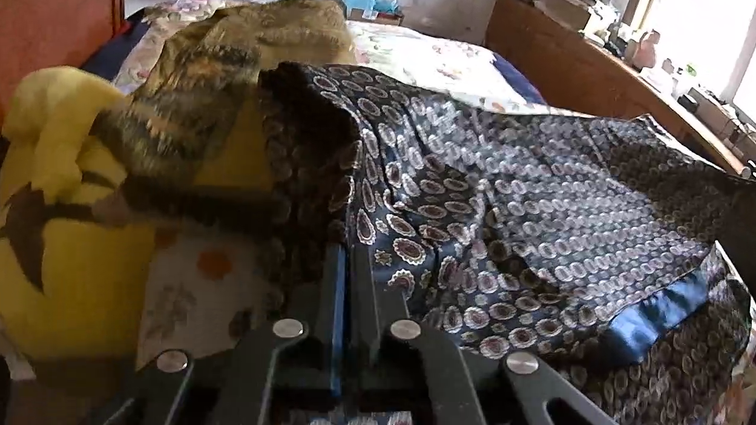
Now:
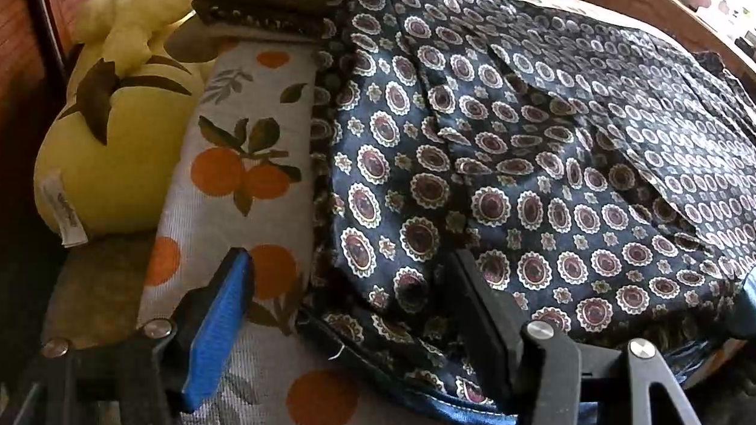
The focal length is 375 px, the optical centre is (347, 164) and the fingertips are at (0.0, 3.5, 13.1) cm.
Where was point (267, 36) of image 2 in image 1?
[206, 231]
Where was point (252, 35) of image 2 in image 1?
[189, 227]
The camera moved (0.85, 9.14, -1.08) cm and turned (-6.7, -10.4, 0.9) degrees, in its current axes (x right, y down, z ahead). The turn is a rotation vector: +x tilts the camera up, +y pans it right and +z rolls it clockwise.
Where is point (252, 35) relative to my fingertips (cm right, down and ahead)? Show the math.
Same point in image 1: (189, 227)
Lens distortion: too large to triangulate
Estimated depth ≈ 21.2 cm
Right of the camera ≈ -5.7 cm
Down from the camera ≈ -7.8 cm
From the fingertips = (right, down, depth) − fingertips = (-5.7, -7.8, 21.2) − (0.0, 3.5, 13.1) = (-5.7, -11.3, 8.1) cm
Between the fingers? no
